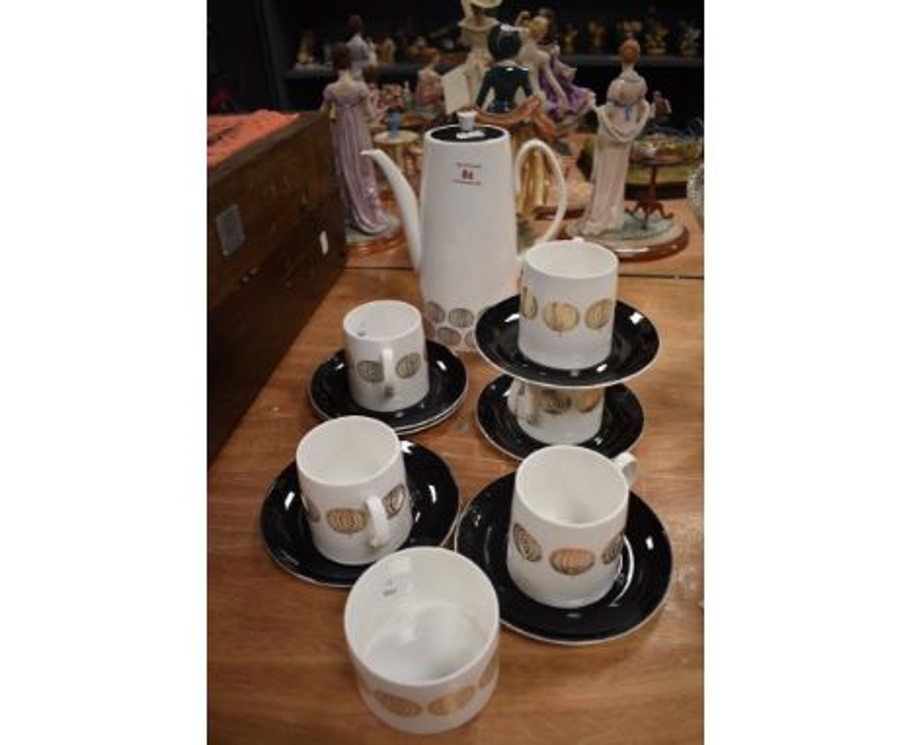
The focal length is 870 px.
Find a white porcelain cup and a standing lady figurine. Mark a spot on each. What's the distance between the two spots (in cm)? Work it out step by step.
White porcelain cup: at (424, 638), depth ≈ 52.9 cm
Standing lady figurine: at (350, 149), depth ≈ 93.4 cm
Gap across the image ≈ 41.5 cm
Depth gap = 93.4 - 52.9 = 40.5 cm
Distance = sqrt(gap across the image^2 + depth gap^2) = sqrt(41.5^2 + 40.5^2) = 58.0 cm
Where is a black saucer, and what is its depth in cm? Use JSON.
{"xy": [588, 619], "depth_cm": 53.1}
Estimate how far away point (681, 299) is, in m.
0.863
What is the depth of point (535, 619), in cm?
52.9
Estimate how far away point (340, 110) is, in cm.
90.7
